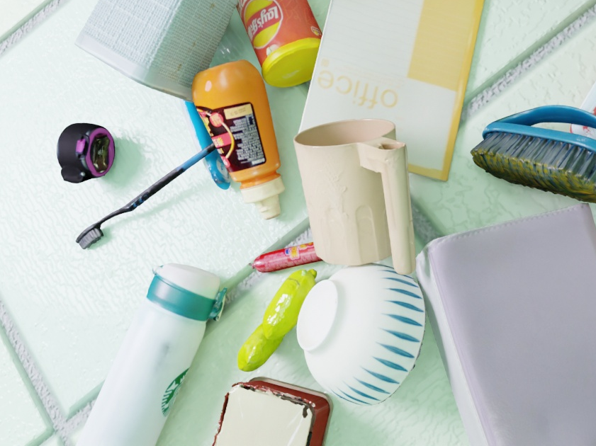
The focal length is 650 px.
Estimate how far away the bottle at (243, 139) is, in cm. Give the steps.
Edges: (207, 69), (279, 214)
Actual size ≈ 15.2 cm
Size in the image = √((279 − 207)² + (214 − 69)²) = 162 px
Depth = focal length × actual size / size in the image = 650 × 15.2 / 162 = 61.0 cm
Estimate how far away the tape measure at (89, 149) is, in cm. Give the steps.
Edges: (80, 123), (80, 182)
Actual size ≈ 6.0 cm
Size in the image = 182 − 123 = 59 px
Depth = focal length × actual size / size in the image = 650 × 6.0 / 59 = 66.1 cm
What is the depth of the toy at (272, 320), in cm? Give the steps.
Edges: (311, 269), (245, 371)
Actual size ≈ 10.7 cm
Size in the image = √((311 − 245)² + (371 − 269)²) = 121 px
Depth = focal length × actual size / size in the image = 650 × 10.7 / 121 = 57.5 cm
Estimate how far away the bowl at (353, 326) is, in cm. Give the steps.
Edges: (365, 265), (365, 405)
Actual size ≈ 11.5 cm
Size in the image = 405 − 265 = 140 px
Depth = focal length × actual size / size in the image = 650 × 11.5 / 140 = 53.4 cm
